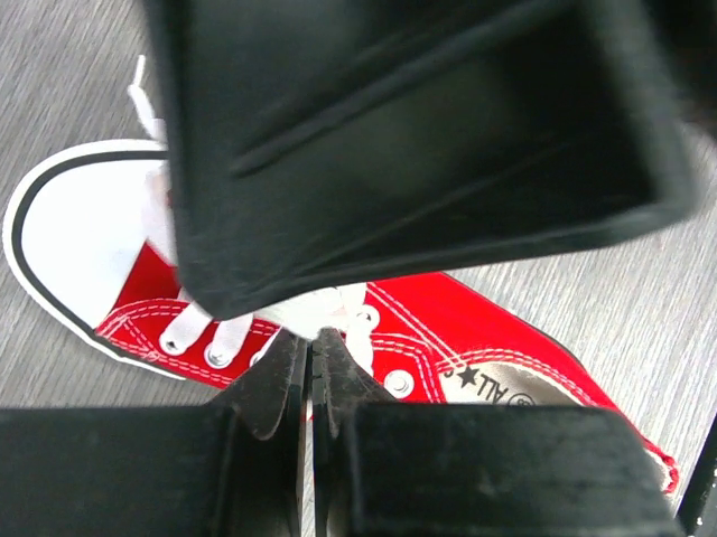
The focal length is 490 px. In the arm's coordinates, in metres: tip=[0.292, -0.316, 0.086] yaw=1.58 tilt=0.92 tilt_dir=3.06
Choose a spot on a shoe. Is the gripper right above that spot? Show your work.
Shoe: pixel (446, 349)
Where the gripper would land: (290, 317)
Offset right in the picture ≈ 0.050 m
Offset up in the picture ≈ -0.008 m
Picture right, in the arm's axes = (cos(yaw), sin(yaw)) = (cos(1.58), sin(1.58)) = (-0.009, 1.000)
Picture up, in the arm's axes = (-sin(yaw), cos(yaw)) = (-1.000, -0.009)
Move = offset right · picture right + offset up · picture up = 0.050 · (-0.009, 1.000) + (-0.008) · (-1.000, -0.009) = (0.008, 0.050) m
Goal = tip + move = (0.292, -0.316) + (0.008, 0.050) = (0.300, -0.266) m
Distance to move = √(0.008² + 0.050²) = 0.051 m
Lined up (within 0.02 m)? 0.051 ≥ 0.02, so no
